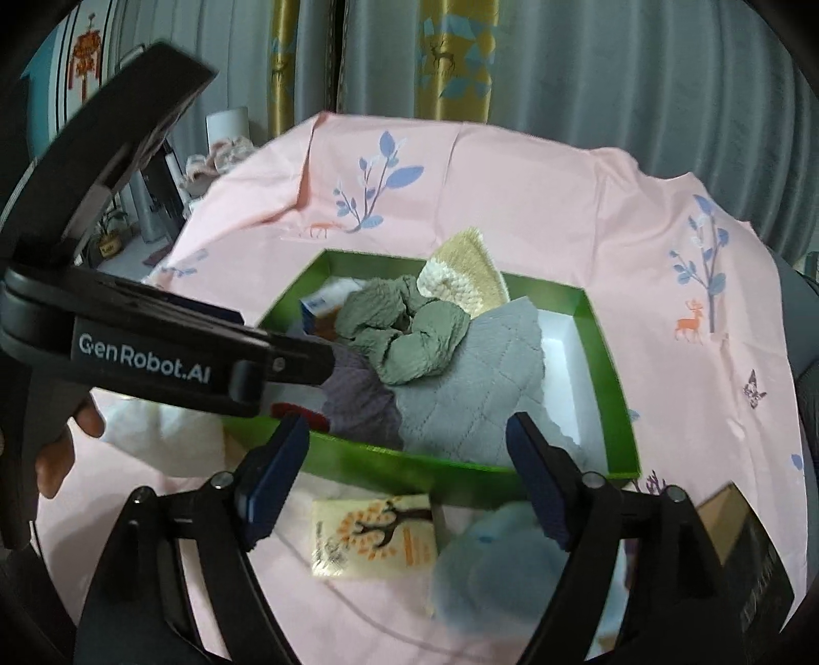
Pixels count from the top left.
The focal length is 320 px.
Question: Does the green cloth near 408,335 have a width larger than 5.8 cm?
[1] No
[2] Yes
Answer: [2] Yes

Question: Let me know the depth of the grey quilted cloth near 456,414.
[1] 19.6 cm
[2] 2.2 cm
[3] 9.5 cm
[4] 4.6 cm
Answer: [1] 19.6 cm

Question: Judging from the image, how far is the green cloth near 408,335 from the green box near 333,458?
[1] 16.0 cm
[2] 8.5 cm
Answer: [2] 8.5 cm

